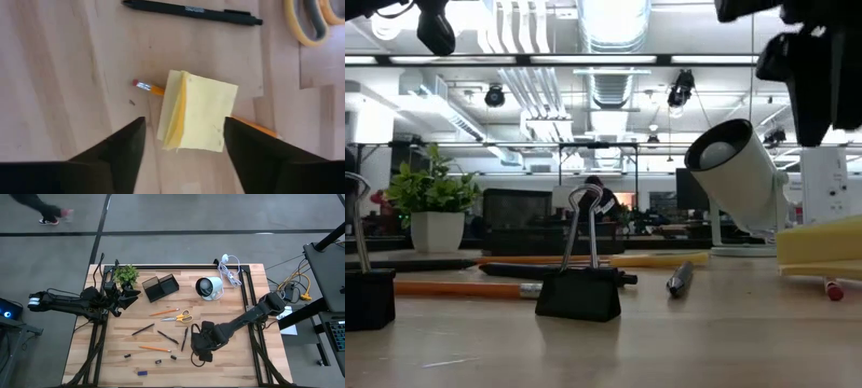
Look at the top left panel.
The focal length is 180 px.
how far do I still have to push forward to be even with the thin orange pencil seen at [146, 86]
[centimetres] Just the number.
8.2
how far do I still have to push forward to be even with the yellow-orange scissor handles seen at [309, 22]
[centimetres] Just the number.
10.9
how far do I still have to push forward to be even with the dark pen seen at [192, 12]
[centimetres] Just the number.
9.5
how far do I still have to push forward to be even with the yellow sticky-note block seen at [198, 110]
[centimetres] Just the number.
6.4
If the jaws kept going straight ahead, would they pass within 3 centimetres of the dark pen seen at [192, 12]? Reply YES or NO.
NO
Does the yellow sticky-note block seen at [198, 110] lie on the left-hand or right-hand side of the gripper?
right
